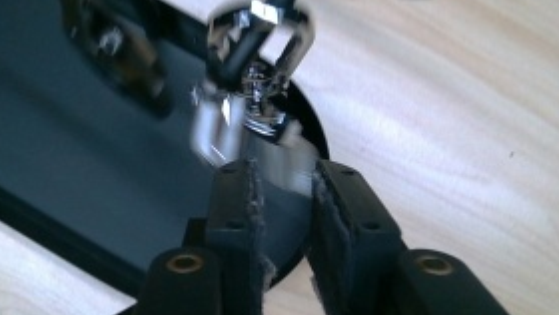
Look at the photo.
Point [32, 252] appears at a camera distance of 25 cm.
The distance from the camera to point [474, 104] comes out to 29 cm.
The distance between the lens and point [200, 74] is 27 cm.
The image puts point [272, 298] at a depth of 26 cm.
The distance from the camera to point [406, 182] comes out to 28 cm.
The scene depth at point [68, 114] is 26 cm.
